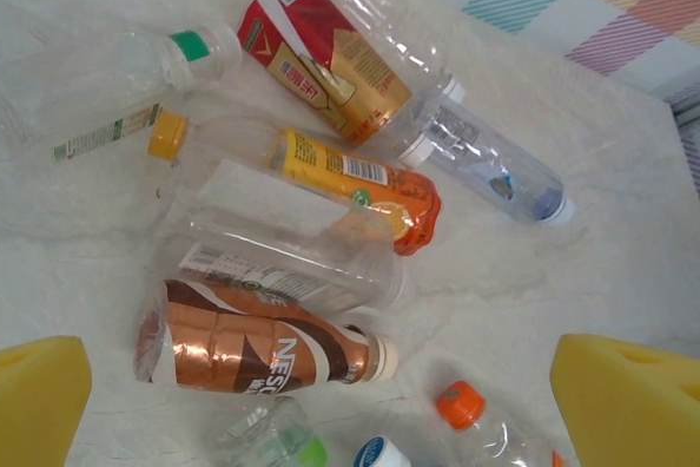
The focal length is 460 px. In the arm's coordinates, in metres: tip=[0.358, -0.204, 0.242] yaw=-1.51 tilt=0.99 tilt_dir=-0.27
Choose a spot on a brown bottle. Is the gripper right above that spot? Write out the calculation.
Brown bottle: pixel (264, 343)
Where the gripper would land: (151, 396)
Offset right in the picture ~ 0.047 m
Offset up in the picture ~ 0.024 m
Picture right, in the arm's axes = (cos(yaw), sin(yaw)) = (cos(-1.51), sin(-1.51)) = (0.061, -0.998)
Picture up, in the arm's axes = (-sin(yaw), cos(yaw)) = (0.998, 0.061)
Move = offset right * picture right + offset up * picture up = 0.047 * (0.061, -0.998) + 0.024 * (0.998, 0.061) = (0.027, -0.045) m
New position = tip + move = (0.358, -0.204) + (0.027, -0.045) = (0.385, -0.249) m
Length of the move = sqrt(0.027**2 + (-0.045)**2) = 0.052 m
Lined up (within 0.02 m)? 0.052 >= 0.02, so no
